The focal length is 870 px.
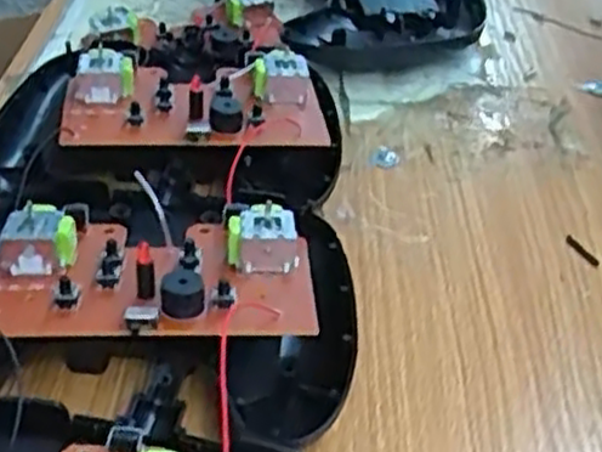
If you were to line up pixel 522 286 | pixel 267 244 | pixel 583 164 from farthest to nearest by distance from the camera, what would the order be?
1. pixel 583 164
2. pixel 522 286
3. pixel 267 244

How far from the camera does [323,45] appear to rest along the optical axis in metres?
0.38

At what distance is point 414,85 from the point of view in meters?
0.37

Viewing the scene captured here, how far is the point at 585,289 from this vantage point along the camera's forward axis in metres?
0.28

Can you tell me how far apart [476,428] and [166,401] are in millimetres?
84

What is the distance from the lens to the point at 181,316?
23.2 centimetres

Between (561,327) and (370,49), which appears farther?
(370,49)

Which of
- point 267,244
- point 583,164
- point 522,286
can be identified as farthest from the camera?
point 583,164

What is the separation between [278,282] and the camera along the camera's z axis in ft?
0.83

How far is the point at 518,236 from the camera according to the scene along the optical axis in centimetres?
30.2

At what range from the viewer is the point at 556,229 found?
30.3 cm

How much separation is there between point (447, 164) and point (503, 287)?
6.7 cm

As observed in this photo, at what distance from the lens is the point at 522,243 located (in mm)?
299

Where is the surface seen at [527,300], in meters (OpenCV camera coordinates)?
(0.071, 0.023, 0.278)

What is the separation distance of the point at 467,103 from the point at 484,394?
0.15 metres

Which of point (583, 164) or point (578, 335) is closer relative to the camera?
point (578, 335)

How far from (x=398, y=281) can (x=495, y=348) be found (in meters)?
0.04

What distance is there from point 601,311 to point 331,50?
0.16 metres

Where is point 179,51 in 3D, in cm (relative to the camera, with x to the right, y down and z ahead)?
(-5.1, -7.3, 36.4)

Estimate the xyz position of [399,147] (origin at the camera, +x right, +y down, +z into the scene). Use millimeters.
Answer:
(39, -31, 342)

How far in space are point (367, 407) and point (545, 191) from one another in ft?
0.40

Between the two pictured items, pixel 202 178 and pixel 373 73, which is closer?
pixel 202 178

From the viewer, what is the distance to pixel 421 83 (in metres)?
0.37
